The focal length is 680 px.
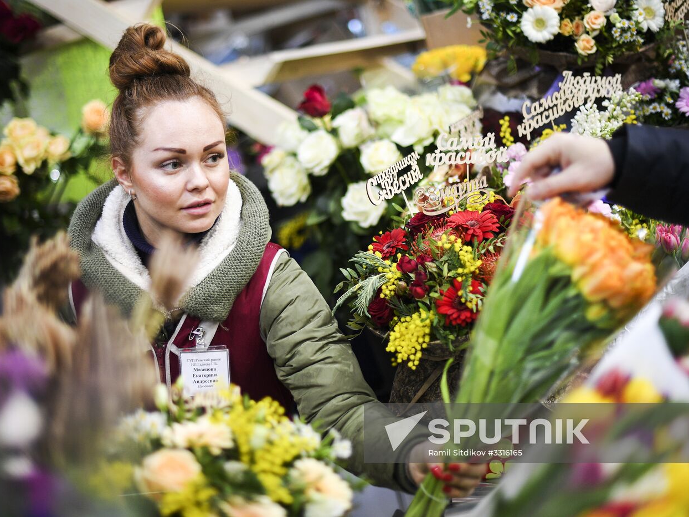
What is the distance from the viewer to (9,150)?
2.07 meters

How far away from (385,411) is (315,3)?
2736 mm

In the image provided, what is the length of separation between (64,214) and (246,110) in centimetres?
71

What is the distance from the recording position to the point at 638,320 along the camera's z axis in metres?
1.14

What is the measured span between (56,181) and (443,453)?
5.86ft

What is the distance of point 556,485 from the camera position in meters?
0.68

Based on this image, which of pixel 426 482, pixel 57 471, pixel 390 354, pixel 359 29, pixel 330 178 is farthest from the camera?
pixel 359 29

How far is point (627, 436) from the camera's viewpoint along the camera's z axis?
66cm

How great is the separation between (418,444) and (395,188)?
56cm

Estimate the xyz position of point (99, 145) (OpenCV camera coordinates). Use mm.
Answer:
(-780, -360, 2149)

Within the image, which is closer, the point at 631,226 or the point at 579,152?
the point at 579,152

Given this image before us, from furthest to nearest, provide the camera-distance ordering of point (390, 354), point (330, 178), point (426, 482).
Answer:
1. point (330, 178)
2. point (390, 354)
3. point (426, 482)

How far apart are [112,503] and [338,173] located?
1.42m

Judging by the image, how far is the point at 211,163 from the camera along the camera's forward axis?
1.33 meters

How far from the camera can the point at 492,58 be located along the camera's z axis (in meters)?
1.87

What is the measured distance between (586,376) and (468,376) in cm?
29

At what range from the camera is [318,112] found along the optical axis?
6.45 ft

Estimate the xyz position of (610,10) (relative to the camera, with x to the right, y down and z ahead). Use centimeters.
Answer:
(65, -60, 166)

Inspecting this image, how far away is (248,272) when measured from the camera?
1.29 m

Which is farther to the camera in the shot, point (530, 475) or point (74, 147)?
point (74, 147)

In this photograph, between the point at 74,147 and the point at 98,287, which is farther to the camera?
the point at 74,147

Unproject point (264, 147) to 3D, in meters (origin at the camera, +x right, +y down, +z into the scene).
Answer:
(-0.27, -0.38, 2.30)

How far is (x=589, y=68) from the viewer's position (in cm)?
176
